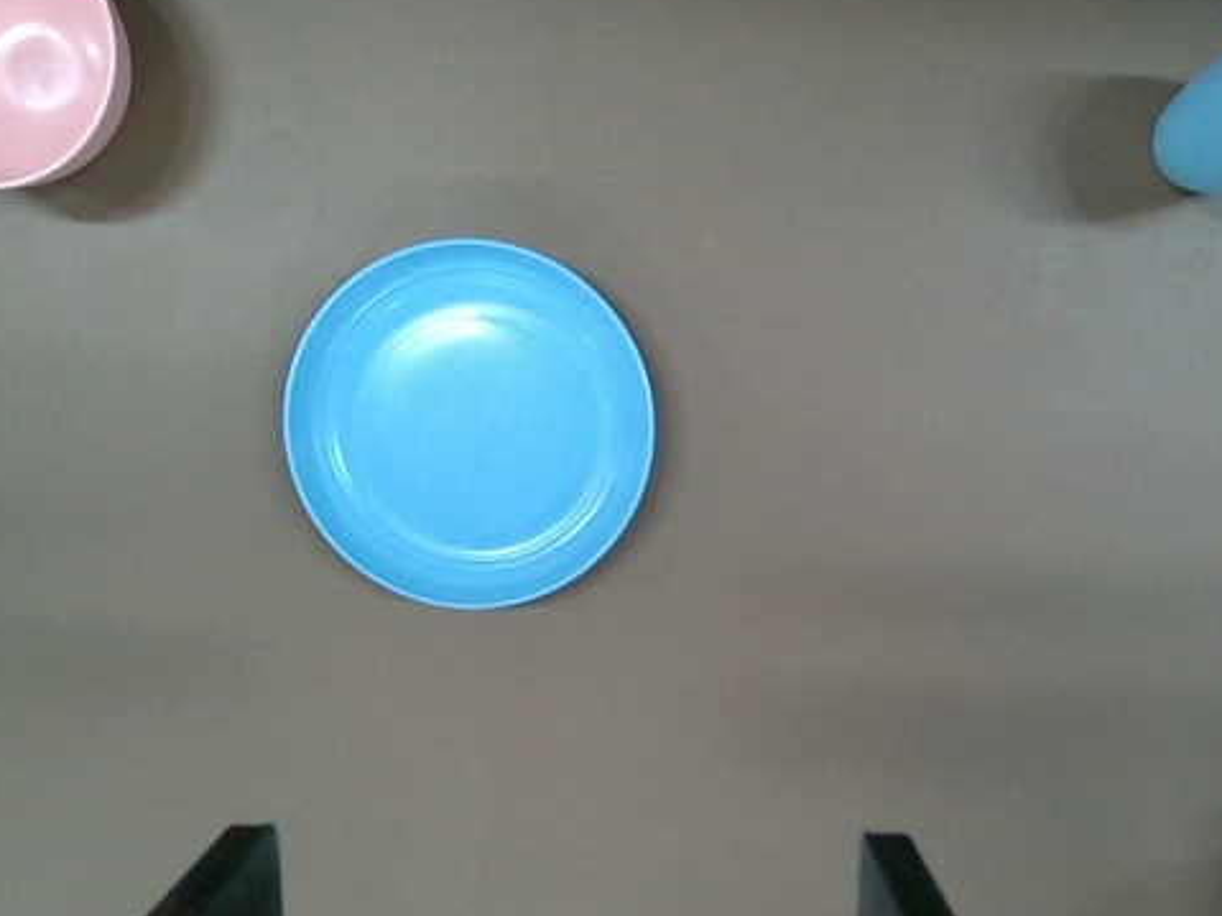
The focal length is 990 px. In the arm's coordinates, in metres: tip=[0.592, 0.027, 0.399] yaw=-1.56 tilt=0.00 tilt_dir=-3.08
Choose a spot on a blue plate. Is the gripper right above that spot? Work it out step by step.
Blue plate: pixel (470, 404)
Going straight down, the gripper lands at: (617, 525)
Offset right in the picture: about -0.080 m
Offset up in the picture: about 0.067 m
Picture right, in the arm's axes = (cos(yaw), sin(yaw)) = (cos(-1.56), sin(-1.56)) = (0.011, -1.000)
Picture up, in the arm's axes = (-sin(yaw), cos(yaw)) = (1.000, 0.011)
Move = offset right * picture right + offset up * picture up = -0.080 * (0.011, -1.000) + 0.067 * (1.000, 0.011) = (0.066, 0.081) m
New position = tip + move = (0.592, 0.027) + (0.066, 0.081) = (0.658, 0.108) m
Distance to move = sqrt(0.066^2 + 0.081^2) = 0.104 m
Lined up (within 0.02 m)? 0.104 >= 0.02, so no
